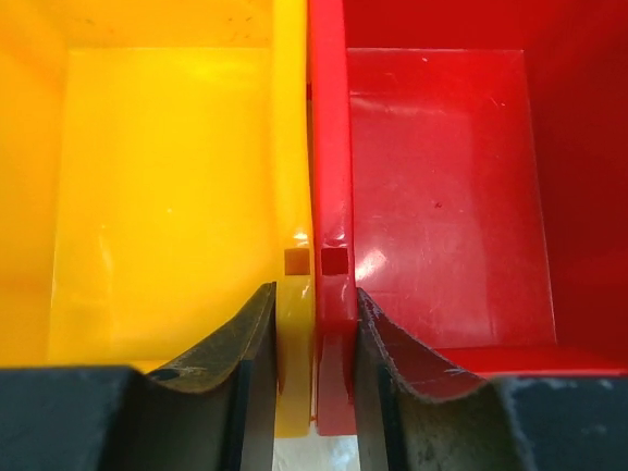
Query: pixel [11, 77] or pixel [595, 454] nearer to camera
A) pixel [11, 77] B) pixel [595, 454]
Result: B) pixel [595, 454]
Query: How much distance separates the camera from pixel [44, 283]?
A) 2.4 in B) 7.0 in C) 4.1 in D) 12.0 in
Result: B) 7.0 in
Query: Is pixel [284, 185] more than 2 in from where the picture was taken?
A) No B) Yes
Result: B) Yes
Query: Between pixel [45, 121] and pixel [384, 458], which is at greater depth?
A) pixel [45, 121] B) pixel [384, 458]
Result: A) pixel [45, 121]
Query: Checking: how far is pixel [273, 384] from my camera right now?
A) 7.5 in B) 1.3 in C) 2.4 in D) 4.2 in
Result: D) 4.2 in
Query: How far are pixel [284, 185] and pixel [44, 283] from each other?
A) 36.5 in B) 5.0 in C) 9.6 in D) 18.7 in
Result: B) 5.0 in
